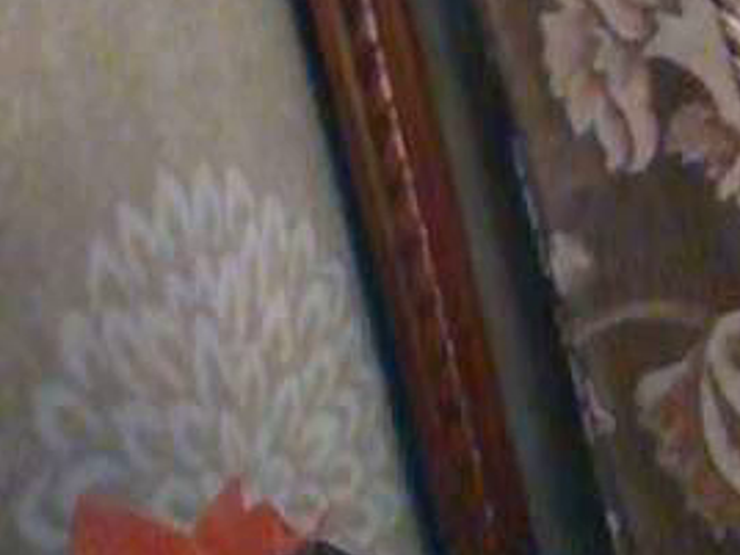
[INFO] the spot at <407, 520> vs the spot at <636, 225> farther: The spot at <407, 520>
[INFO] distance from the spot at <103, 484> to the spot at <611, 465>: 372 millimetres
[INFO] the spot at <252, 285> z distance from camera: 807 millimetres
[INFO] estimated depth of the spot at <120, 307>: 677 millimetres
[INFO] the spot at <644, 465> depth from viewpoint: 664 millimetres
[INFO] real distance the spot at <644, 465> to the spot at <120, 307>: 394 millimetres
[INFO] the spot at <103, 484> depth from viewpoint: 647 millimetres
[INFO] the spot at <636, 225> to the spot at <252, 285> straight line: 337 millimetres
